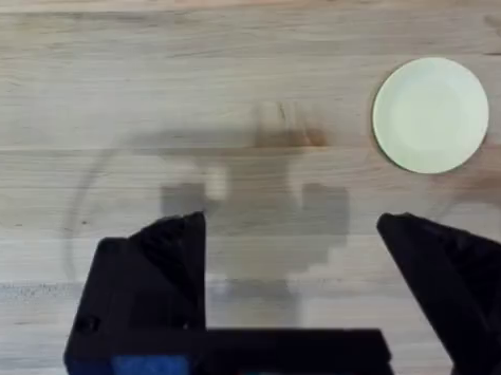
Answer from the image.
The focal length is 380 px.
1. Can you estimate how wide the cream-yellow plate actually is (mm)?
Around 118 mm across.
2. Along the viewing direction, how far away is the cream-yellow plate (mm)?
Maybe 387 mm.
